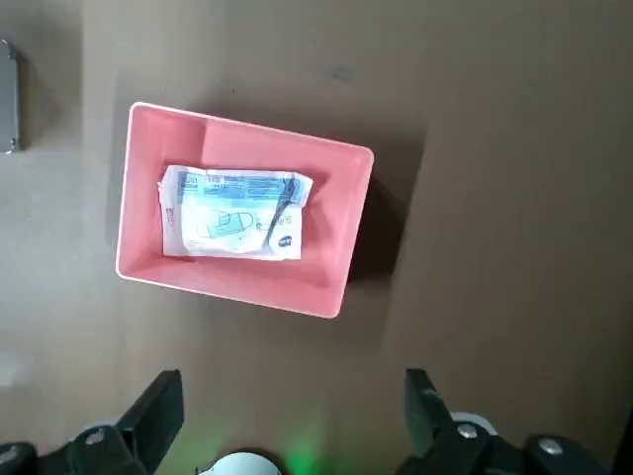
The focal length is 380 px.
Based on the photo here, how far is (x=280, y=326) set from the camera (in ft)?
2.16

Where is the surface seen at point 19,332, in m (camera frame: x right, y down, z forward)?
(-0.527, 0.166, 0.671)

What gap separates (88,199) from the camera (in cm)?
61.9

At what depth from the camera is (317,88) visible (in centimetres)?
57.6

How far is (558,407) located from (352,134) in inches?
23.86

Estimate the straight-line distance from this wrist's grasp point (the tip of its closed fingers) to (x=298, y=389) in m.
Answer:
0.57

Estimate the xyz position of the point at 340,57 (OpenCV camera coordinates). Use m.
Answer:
(0.034, -0.269, 0.566)

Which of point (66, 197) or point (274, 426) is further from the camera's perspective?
point (274, 426)

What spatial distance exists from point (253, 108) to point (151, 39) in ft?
0.59

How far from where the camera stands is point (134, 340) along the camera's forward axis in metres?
0.67

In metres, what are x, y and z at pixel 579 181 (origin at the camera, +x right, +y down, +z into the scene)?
(0.411, -0.091, 0.598)

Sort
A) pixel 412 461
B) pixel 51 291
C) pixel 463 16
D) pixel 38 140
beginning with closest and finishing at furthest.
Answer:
pixel 412 461 → pixel 463 16 → pixel 38 140 → pixel 51 291

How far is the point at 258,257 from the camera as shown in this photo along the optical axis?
0.61 meters

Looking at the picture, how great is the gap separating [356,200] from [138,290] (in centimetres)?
39.9

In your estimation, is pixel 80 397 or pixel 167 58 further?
pixel 80 397

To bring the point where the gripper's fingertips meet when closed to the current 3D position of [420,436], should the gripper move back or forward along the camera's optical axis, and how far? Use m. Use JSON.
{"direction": "back", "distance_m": 0.040}

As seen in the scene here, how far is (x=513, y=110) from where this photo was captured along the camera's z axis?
0.58 m

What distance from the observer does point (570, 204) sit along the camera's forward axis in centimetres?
60.5

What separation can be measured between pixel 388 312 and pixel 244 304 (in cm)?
24.4

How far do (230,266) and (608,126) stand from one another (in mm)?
628

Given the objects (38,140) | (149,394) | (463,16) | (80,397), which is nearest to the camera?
(149,394)

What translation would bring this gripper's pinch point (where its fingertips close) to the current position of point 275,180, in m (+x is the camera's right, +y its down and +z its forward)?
(-0.056, -0.144, 0.429)

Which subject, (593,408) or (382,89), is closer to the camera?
(382,89)

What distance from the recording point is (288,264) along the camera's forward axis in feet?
2.08

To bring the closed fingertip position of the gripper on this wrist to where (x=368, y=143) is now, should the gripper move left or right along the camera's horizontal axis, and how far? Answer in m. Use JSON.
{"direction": "right", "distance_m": 0.087}

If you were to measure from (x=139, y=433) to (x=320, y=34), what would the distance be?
0.58 meters

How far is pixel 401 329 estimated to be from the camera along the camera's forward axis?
65.6 centimetres
